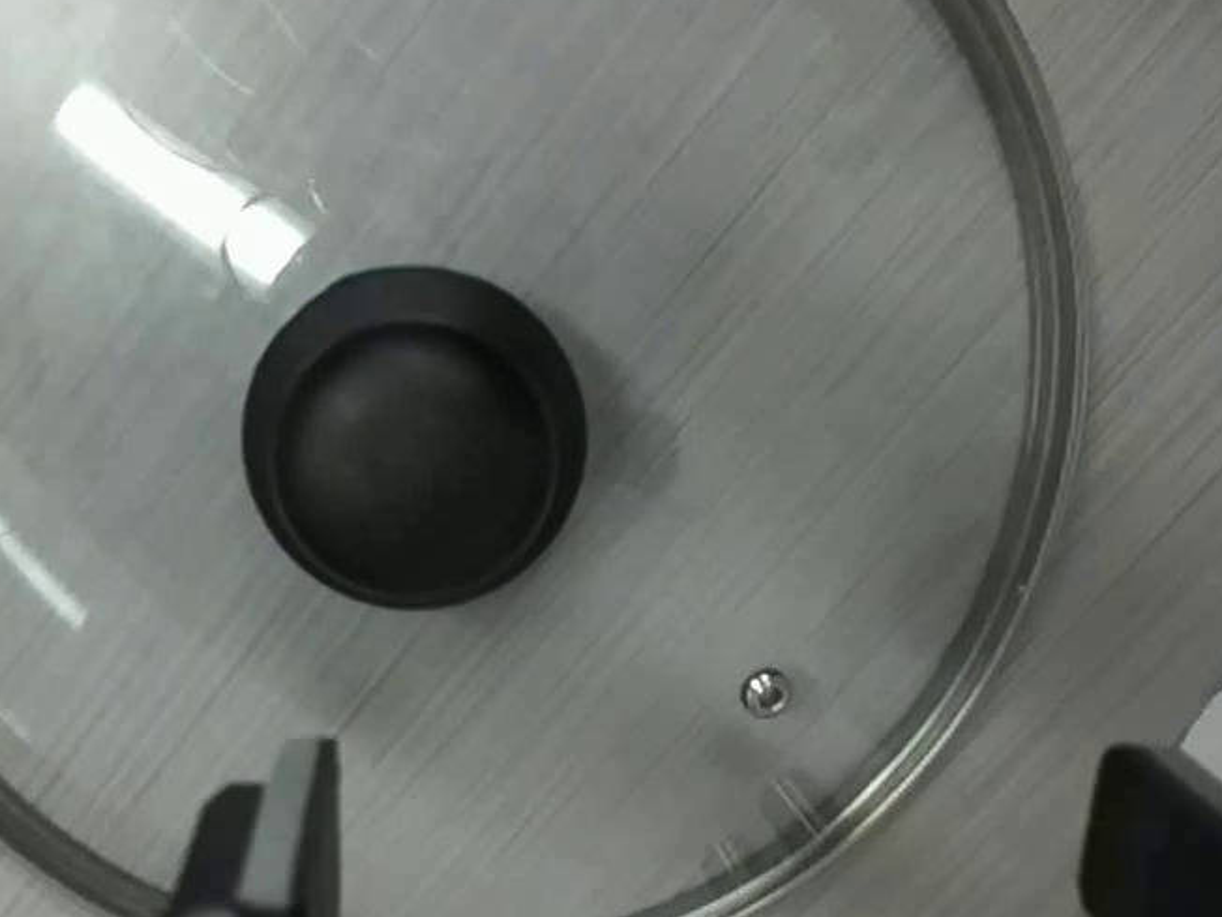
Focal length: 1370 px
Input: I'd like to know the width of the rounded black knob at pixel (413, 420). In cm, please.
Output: 5.6 centimeters
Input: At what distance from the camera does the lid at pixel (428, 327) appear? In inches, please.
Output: 8.5 inches
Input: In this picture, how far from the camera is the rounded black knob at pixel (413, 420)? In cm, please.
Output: 21.7 centimeters
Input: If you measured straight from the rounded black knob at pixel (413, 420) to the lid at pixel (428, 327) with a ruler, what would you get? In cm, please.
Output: 1.5 centimeters
